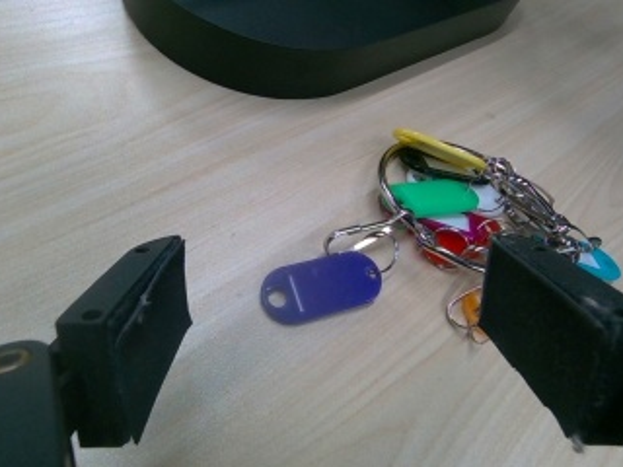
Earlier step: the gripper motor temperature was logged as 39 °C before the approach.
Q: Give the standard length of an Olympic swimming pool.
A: 50 metres
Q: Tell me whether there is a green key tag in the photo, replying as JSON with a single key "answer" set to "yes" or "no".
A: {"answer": "yes"}
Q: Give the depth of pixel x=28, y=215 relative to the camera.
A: Roughly 14.2 centimetres
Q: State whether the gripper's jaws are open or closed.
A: Open
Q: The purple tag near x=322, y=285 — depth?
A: Roughly 15.6 centimetres
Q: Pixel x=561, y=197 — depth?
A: Roughly 23.0 centimetres
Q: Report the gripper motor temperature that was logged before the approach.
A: 39 °C
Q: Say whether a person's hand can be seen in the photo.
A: No, none visible
